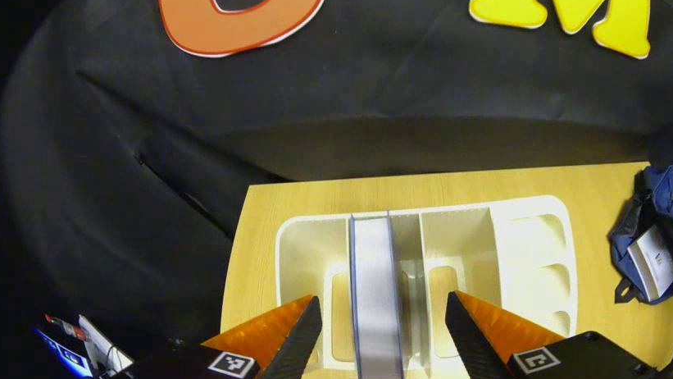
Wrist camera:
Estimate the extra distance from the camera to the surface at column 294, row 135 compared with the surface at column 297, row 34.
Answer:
0.148 metres
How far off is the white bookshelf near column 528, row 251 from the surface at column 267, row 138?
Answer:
0.408 metres
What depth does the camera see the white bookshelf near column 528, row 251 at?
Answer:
0.198 metres
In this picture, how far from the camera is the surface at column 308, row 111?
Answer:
0.359 metres
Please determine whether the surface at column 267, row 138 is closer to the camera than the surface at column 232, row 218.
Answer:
yep
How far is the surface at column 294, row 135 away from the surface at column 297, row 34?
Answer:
0.186 metres
